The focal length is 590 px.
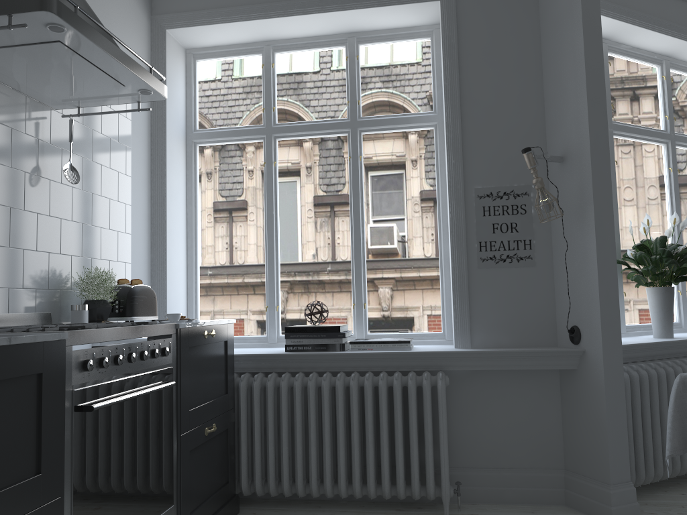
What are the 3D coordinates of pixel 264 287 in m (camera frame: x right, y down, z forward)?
(-0.52, 0.20, 3.90)

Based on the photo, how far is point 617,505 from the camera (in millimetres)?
2883

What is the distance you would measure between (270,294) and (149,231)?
85cm

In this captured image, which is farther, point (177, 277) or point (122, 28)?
point (177, 277)

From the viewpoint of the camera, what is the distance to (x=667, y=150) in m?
4.35

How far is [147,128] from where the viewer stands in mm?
3663

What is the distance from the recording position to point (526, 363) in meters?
3.14

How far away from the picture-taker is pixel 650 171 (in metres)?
4.27

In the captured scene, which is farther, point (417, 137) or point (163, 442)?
point (417, 137)

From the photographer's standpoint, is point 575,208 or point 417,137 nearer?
point 575,208

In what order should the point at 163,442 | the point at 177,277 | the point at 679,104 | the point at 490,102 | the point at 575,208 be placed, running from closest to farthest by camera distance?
the point at 163,442, the point at 575,208, the point at 490,102, the point at 177,277, the point at 679,104

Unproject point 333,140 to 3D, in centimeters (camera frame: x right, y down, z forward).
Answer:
(-6, -77, 390)

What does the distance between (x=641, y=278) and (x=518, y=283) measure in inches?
40.1

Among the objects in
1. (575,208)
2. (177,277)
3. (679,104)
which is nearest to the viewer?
(575,208)

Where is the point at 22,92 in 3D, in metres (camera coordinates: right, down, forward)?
(-1.37, -0.71, 2.55)

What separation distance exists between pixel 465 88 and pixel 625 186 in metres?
1.51

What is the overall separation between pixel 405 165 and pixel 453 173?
48cm

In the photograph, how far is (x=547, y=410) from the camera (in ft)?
10.6

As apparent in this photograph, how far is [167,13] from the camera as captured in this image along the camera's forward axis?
12.4ft

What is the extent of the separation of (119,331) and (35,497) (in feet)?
2.04

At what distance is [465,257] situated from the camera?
3.35m

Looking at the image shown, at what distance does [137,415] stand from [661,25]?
404cm

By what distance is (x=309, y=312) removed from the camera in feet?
12.6
